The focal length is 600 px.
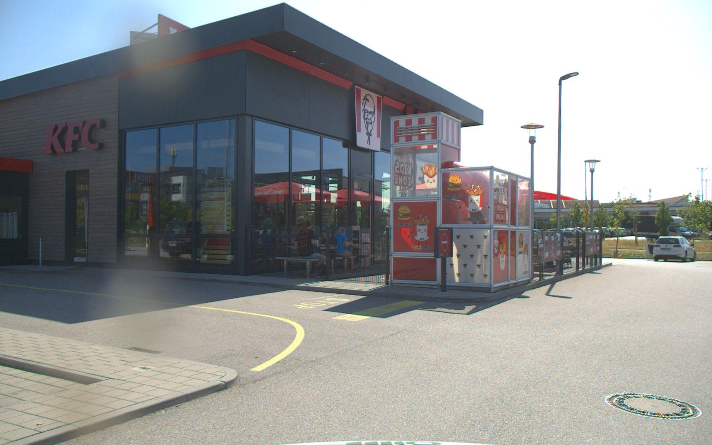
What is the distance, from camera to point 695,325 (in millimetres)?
9729

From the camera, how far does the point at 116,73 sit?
1830cm

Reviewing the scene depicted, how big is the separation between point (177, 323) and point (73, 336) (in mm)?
1473

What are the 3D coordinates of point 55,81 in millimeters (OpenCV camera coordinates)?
(-9938, -4262, 19452)

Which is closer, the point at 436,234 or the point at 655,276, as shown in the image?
the point at 436,234

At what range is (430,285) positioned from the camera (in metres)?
13.4

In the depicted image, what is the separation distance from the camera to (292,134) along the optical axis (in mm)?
17604

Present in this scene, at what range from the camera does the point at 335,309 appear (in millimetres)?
10470

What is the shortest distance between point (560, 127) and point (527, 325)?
35.7 feet

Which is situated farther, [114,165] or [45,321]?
[114,165]

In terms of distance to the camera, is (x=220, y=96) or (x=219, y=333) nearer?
(x=219, y=333)

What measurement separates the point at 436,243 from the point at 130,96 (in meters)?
11.0

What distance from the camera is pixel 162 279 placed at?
15416 mm

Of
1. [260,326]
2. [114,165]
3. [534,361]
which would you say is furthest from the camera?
[114,165]

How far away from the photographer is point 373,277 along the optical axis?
51.3 ft

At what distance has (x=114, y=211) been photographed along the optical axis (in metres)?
18.4

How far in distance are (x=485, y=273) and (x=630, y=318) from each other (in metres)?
3.28

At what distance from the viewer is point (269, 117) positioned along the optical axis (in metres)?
16.6

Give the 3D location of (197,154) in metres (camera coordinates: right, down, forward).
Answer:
(-4.65, -1.73, 16.88)

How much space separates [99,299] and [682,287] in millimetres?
14154

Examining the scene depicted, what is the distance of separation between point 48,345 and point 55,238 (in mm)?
14511

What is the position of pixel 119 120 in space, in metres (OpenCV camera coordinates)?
(-7.44, -2.88, 18.37)

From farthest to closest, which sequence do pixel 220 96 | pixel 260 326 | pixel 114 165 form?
pixel 114 165 > pixel 220 96 > pixel 260 326
